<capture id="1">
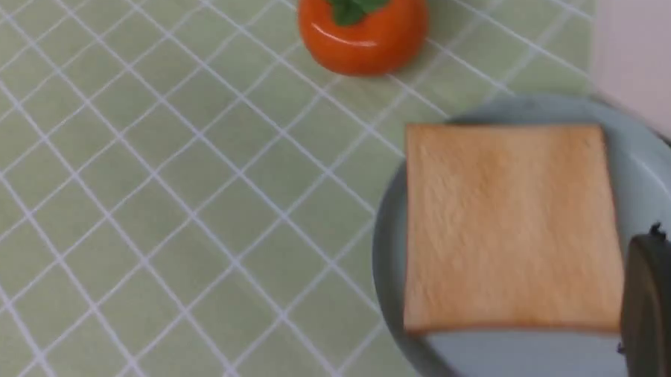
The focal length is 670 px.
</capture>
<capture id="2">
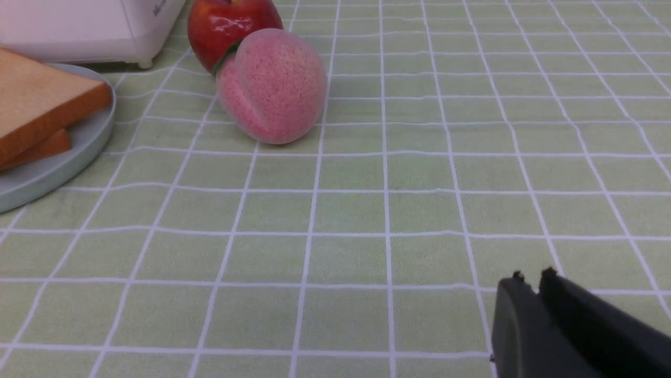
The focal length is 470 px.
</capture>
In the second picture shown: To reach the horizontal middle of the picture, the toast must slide right.
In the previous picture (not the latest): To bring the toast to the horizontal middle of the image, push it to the left.
